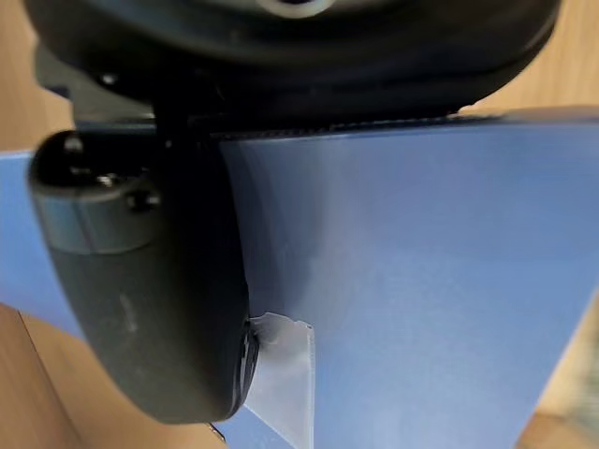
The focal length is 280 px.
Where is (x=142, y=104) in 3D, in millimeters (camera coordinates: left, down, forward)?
(32, -24, 56)

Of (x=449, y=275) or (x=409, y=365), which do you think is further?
(x=409, y=365)

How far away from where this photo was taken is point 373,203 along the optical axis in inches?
2.50

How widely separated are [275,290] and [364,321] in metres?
0.028

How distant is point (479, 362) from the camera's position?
90mm

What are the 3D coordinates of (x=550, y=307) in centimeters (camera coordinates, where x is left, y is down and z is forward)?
(-5.9, 1.9, 6.7)

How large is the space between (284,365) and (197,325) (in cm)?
5.0

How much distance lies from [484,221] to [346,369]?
0.207 feet

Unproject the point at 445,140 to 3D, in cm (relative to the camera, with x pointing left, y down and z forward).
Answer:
(-2.7, -1.7, 5.5)

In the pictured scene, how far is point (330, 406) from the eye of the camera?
0.357ft

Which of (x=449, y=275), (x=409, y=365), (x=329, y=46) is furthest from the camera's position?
(x=409, y=365)

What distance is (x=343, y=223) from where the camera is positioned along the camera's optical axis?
6.7cm

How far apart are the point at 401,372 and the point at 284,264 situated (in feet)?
0.181

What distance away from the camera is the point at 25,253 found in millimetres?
125

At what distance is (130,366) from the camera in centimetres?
6.1

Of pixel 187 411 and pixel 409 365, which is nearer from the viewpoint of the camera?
pixel 187 411

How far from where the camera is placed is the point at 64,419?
48.4 cm

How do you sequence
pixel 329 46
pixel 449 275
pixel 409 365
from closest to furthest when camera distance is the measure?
pixel 329 46 < pixel 449 275 < pixel 409 365

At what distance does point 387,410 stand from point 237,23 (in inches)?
4.89

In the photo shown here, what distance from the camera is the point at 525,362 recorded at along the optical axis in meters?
0.083

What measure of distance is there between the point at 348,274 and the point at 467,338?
0.044 metres

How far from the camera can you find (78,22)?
4.4 cm
